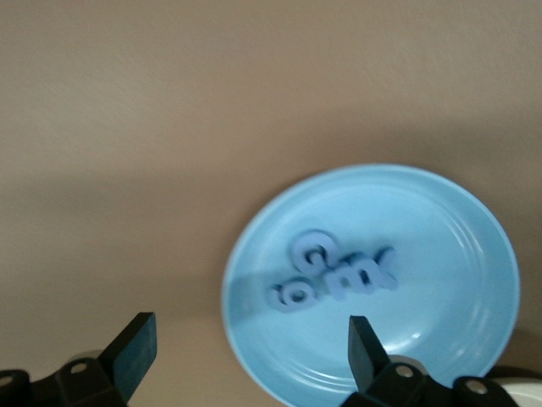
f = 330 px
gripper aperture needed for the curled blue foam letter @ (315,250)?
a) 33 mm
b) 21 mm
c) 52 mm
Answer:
a)
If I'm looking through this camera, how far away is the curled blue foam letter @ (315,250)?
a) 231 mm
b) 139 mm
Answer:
a)
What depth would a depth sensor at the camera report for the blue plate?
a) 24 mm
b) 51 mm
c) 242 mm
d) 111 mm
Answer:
c)
